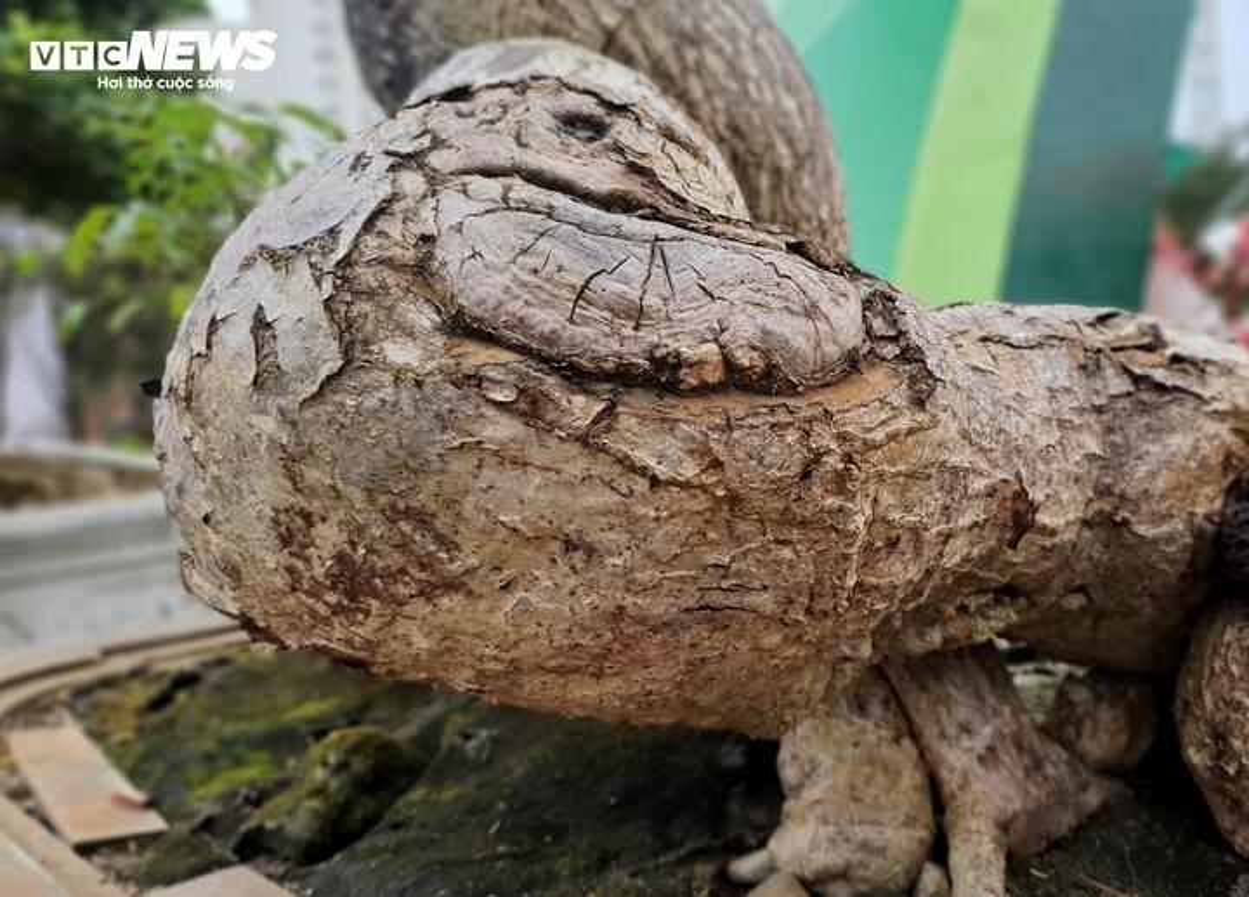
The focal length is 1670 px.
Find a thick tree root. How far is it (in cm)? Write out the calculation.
Location: (1218, 717)
Endpoints: (1215, 606), (1232, 845)
Span in the image = sqrt((1232 - 1215)^2 + (845 - 606)^2) = 240 px
True span: about 13.0 cm
Distance from the camera = focal length * true span / span in the image = 1670 * 13.0 / 240 = 90.5 cm
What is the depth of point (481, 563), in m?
0.761
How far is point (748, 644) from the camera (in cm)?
80.9
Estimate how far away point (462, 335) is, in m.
0.754
